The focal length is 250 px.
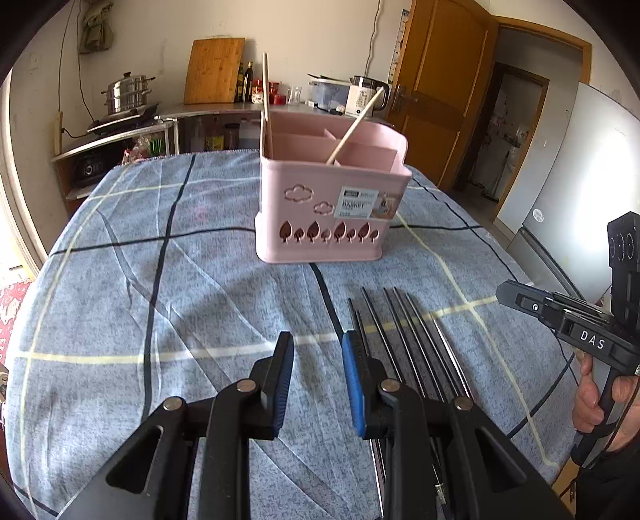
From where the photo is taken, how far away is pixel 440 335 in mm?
219

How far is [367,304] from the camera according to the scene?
232 millimetres

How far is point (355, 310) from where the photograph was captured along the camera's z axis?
0.742 feet

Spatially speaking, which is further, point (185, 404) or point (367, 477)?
point (367, 477)

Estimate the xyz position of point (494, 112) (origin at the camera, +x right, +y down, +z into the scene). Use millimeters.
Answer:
(2455, -2245, 2135)

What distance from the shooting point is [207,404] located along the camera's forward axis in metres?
0.07

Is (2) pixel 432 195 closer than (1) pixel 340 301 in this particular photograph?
No

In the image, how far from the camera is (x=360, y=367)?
3.48 inches

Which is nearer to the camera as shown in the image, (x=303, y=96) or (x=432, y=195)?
(x=432, y=195)

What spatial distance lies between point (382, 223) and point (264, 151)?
0.467 ft

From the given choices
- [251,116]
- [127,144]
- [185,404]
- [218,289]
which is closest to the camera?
[185,404]

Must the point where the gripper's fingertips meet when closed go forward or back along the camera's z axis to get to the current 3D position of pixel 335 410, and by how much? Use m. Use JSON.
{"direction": "forward", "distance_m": 0.028}

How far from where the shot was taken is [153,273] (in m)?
0.21

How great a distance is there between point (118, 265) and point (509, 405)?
0.44 meters

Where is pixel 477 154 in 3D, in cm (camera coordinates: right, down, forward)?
(224.3, -168.0, 256.7)

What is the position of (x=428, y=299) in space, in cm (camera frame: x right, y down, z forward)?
(12.4, 2.6, 25.2)

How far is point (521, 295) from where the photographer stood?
146 millimetres

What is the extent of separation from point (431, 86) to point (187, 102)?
1470 millimetres

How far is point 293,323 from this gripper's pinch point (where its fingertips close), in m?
0.08

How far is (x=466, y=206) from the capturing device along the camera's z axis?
2.48m

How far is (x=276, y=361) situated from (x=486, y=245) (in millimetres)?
431

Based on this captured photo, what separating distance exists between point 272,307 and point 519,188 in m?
3.00

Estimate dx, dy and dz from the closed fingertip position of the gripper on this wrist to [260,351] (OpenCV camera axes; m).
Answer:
(-0.043, 0.024, 0.051)

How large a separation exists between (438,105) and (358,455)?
1778mm

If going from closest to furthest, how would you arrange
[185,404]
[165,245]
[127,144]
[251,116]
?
1. [185,404]
2. [165,245]
3. [127,144]
4. [251,116]

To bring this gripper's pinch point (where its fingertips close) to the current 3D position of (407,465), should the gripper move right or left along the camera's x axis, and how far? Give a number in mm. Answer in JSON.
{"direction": "right", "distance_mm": 23}

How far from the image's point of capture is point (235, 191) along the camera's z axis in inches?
13.51
